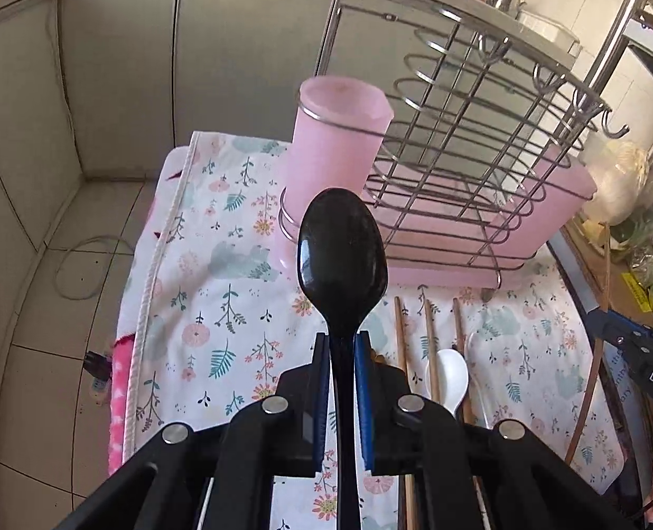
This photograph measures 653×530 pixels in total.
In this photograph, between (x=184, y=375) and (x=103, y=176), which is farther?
(x=103, y=176)

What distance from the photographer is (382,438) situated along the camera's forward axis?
6.9 centimetres

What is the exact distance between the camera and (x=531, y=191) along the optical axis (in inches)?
9.34

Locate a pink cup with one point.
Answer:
[338,146]

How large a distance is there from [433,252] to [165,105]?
2.809ft

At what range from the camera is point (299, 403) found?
83mm

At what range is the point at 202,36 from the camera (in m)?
0.627

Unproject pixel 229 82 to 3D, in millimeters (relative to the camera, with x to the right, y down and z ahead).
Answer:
(-266, -486, 745)

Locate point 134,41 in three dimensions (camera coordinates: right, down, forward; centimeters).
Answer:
(-51.1, -57.6, 59.1)

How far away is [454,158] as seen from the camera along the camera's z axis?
39.35 inches

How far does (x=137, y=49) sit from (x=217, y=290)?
31.31 inches

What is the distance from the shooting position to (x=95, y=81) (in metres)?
0.643

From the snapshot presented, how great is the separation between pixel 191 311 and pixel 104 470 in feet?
1.927

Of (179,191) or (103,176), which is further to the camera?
(103,176)

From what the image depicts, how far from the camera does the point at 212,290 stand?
26.6 centimetres

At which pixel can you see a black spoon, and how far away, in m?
[342, 246], 0.126 m

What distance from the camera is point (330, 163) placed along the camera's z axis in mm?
197

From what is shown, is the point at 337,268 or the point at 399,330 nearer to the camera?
the point at 337,268

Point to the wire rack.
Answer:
(478,135)

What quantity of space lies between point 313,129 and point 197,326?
0.563ft
